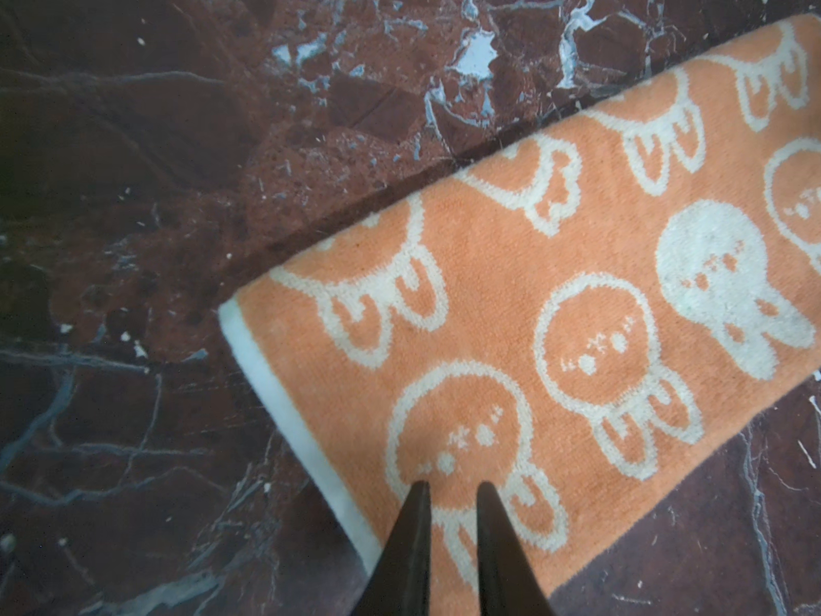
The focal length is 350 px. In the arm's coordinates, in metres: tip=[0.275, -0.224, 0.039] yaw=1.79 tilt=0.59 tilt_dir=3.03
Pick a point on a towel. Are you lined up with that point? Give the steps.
Towel: at (547, 328)
Where the gripper would land: (441, 482)
Gap right in the picture: about 0.038 m
Gap up in the picture: about 0.046 m
Picture right, in the arm's axes = (cos(yaw), sin(yaw)) = (cos(1.79), sin(1.79)) = (-0.217, 0.976)
Picture up, in the arm's axes = (-sin(yaw), cos(yaw)) = (-0.976, -0.217)
Move = gap right * picture right + gap up * picture up = 0.038 * (-0.217, 0.976) + 0.046 * (-0.976, -0.217) = (-0.053, 0.027) m
Goal = tip + move = (0.275, -0.224) + (-0.053, 0.027) = (0.222, -0.197) m
Distance to move = sqrt((-0.053)^2 + 0.027^2) = 0.059 m
Lined up (within 0.02 m)? 0.059 >= 0.02, so no
